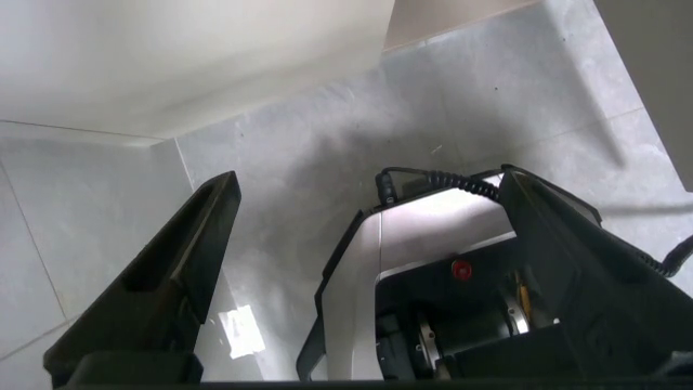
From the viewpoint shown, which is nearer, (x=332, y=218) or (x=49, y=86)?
(x=49, y=86)

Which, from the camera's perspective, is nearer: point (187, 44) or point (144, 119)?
point (187, 44)

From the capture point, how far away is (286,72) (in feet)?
1.695

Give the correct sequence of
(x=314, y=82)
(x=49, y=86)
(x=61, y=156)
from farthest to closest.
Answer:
(x=314, y=82) → (x=61, y=156) → (x=49, y=86)

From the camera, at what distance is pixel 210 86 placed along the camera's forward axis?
0.465 meters

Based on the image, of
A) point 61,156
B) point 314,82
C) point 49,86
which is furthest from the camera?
point 314,82

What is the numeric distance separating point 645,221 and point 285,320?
2.656 feet

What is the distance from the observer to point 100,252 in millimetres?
441

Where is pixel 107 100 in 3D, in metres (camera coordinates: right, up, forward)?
(-0.259, 0.109, 0.380)

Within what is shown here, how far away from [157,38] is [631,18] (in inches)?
26.98

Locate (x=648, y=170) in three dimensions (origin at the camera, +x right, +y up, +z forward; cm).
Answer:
(62.8, 6.3, 72.9)

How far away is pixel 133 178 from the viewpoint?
55.4cm

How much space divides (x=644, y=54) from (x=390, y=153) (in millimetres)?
447

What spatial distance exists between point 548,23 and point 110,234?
85.9 centimetres

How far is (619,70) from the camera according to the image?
709 millimetres

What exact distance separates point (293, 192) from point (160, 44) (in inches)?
18.11

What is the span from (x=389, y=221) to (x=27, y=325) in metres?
0.411

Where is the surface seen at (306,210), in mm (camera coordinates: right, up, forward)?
(-83, -22, 756)

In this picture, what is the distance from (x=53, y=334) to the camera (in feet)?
1.128

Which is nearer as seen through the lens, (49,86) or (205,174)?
(49,86)

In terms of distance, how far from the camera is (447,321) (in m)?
0.580

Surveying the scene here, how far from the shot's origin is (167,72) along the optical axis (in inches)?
14.43

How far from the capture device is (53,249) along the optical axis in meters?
0.375
